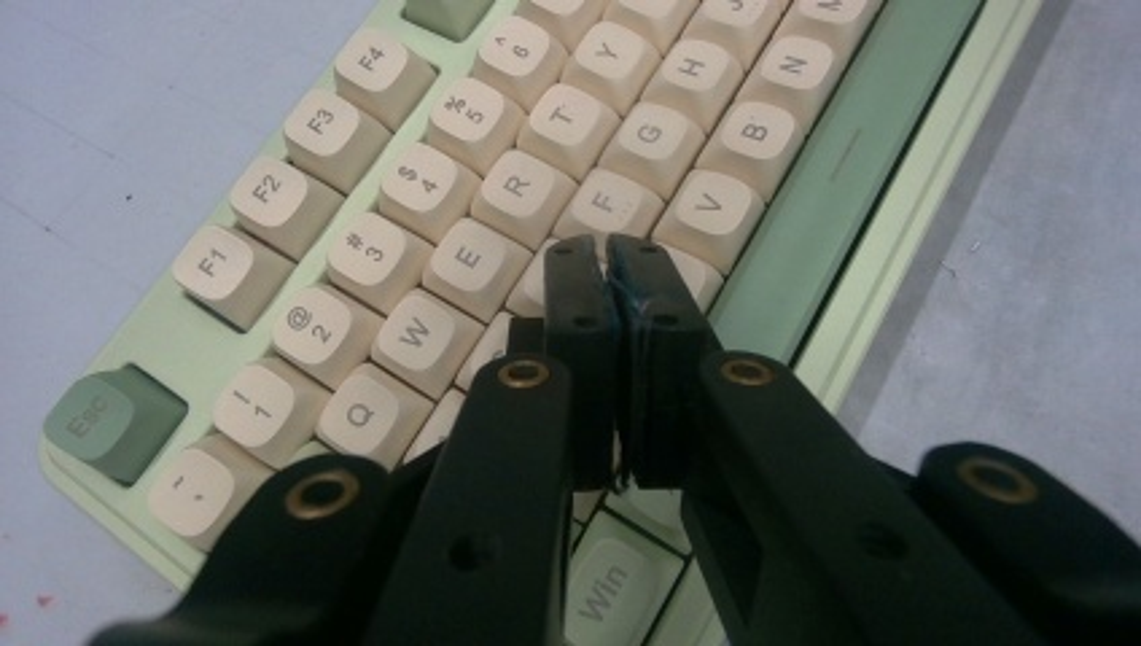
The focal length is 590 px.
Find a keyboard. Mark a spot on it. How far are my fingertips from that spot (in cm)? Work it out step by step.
Where the fingertips would meet: at (596, 298), depth ≈ 10.8 cm
Keyboard: at (405, 203), depth ≈ 12.2 cm
Forward = object depth − fingertip depth = 12.2 − 10.8 = 1.4 cm
Right of the fingertips ≈ -4.0 cm
Down from the fingertips ≈ -2.1 cm
Straight-line distance = √(forward² + right² + down²) = √(1.4² + (-4.0)² + (-2.1)²) = 4.7 cm
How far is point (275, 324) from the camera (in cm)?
11.7
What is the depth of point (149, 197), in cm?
18.2
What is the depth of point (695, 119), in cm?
12.5
